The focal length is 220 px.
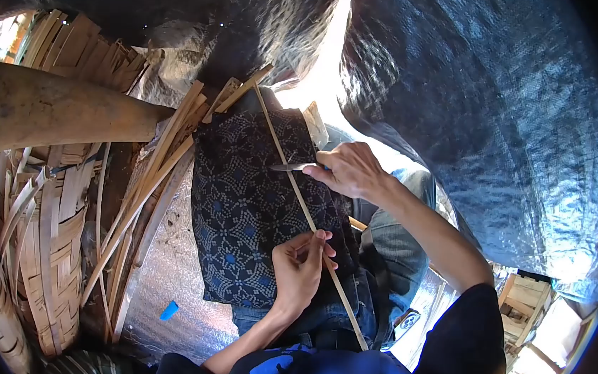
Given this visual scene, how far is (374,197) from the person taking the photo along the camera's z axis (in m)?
0.325

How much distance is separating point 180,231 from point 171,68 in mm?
412

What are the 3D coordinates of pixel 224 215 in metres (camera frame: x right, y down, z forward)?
(-0.109, 0.042, 0.307)

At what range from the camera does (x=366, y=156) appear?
1.084ft

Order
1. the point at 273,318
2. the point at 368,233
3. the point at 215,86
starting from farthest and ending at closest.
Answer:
the point at 368,233 > the point at 215,86 > the point at 273,318

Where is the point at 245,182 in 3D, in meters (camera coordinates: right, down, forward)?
(-0.077, -0.007, 0.307)

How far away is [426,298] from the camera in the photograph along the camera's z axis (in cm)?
54.5

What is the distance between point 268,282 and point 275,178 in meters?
0.160

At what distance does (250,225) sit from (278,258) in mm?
63

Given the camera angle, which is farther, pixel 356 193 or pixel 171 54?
pixel 171 54

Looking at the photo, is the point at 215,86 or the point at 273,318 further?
the point at 215,86

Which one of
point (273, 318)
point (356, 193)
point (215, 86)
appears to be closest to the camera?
point (273, 318)

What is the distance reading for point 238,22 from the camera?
0.724 feet

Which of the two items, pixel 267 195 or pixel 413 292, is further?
pixel 413 292

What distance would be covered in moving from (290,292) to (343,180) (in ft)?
0.591

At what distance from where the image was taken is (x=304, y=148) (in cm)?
36.4

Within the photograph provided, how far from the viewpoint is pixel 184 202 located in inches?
16.76

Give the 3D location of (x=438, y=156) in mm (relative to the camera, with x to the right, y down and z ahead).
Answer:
(237, -50, 311)

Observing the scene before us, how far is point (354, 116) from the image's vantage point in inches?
17.53

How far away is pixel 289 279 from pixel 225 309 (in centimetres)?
30.5

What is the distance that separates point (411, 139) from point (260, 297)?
35.6 cm

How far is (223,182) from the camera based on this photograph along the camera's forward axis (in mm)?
303

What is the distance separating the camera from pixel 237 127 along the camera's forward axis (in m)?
0.326
